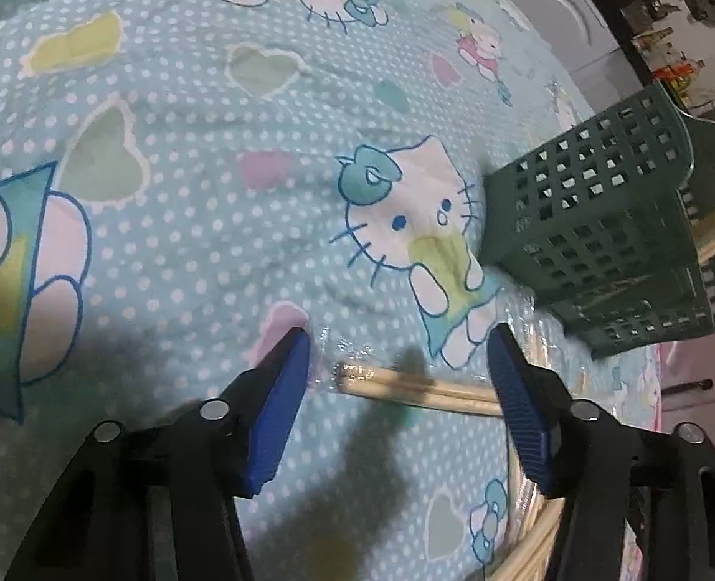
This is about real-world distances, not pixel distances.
Going straight from the point at x=629, y=376 to the point at x=478, y=134 covers 300 mm.
The point at x=227, y=266 has a depth from the camera of 107 mm.
The depth at the point at x=689, y=371 is 469 mm.
Seen from the camera, the point at x=86, y=137 lies at a depth of 84 mm.
The range from the camera to the point at x=629, y=376 is 320 mm.
The point at x=312, y=80 appears at a camera distance of 143 mm.
The range from the camera to the point at x=664, y=181 is 115 mm.
The depth of the point at x=478, y=134 is 220 mm.
